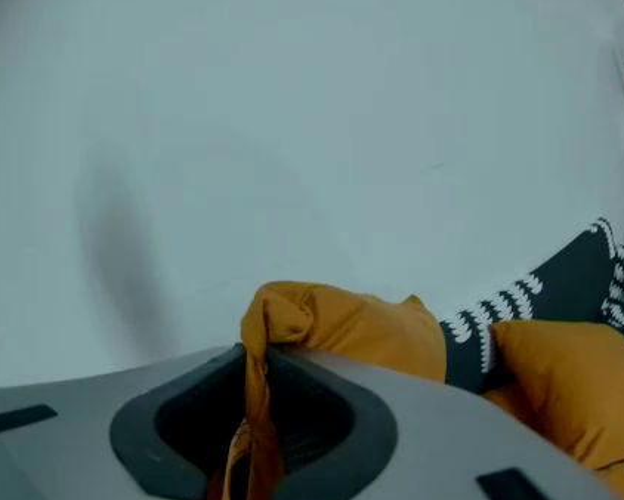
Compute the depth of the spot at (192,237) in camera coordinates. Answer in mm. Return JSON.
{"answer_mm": 432}

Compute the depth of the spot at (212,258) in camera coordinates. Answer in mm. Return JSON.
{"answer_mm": 451}

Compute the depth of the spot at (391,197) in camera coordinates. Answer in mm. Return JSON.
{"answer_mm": 446}

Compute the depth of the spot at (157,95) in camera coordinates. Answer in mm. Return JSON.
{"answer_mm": 324}

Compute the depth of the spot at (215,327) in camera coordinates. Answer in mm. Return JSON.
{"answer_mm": 506}

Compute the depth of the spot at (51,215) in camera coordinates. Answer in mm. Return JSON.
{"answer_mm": 351}

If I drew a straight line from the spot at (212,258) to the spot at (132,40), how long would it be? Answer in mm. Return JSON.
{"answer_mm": 548}

